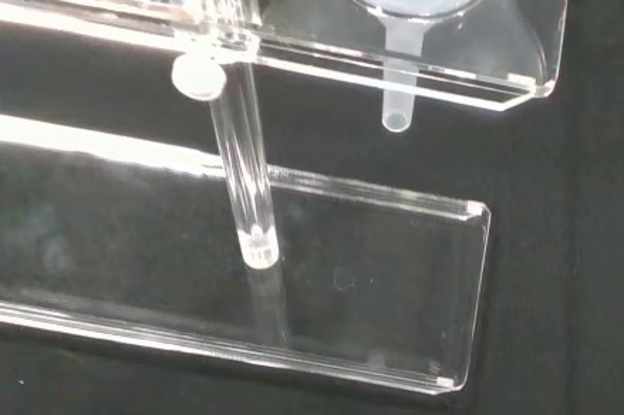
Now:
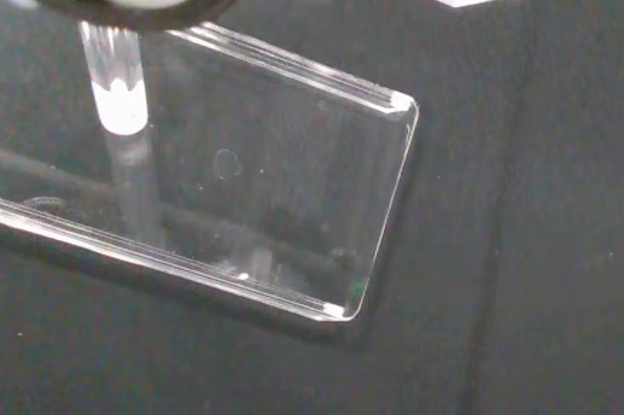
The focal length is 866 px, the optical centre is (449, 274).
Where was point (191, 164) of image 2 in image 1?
[315, 283]
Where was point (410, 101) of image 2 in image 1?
[482, 206]
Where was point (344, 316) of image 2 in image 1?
[454, 386]
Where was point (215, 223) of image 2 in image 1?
[340, 326]
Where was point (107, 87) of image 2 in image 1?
[249, 233]
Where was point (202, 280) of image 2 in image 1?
[336, 373]
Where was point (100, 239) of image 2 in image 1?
[253, 351]
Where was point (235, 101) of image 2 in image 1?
[343, 229]
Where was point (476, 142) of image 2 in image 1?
[543, 230]
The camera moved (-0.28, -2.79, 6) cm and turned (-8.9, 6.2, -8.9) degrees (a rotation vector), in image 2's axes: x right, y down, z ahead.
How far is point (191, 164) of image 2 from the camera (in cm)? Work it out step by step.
Same point in image 1: (315, 283)
Lens distortion: small
Corrected for the turn = (315, 283) rotated by (8.9, -6.2, 8.9) degrees = (226, 117)
Parallax in y = 117 - 164 = -47 px
Pixels from centre = 117 - 274 = -157 px
Depth = (focal length · move down - pixels from centre · move ahead) / parallax = (866 · (-2.79) - (-157) · 6) / (-47) = (-2416.14 - (-942)) / (-47) = -1474.14 / (-47) = 31.4 cm
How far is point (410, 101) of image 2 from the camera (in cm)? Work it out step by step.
Same point in image 1: (482, 206)
Lens distortion: small
Corrected for the turn = (482, 206) rotated by (8.9, -6.2, 8.9) degrees = (409, 67)
Parallax in y = 67 - 101 = -34 px
Pixels from centre = 67 - 274 = -207 px
Depth = (focal length · move down - pixels from centre · move ahead) / parallax = (866 · (-2.79) - (-207) · 6) / (-34) = (-2416.14 - (-1242)) / (-34) = -1174.14 / (-34) = 34.5 cm
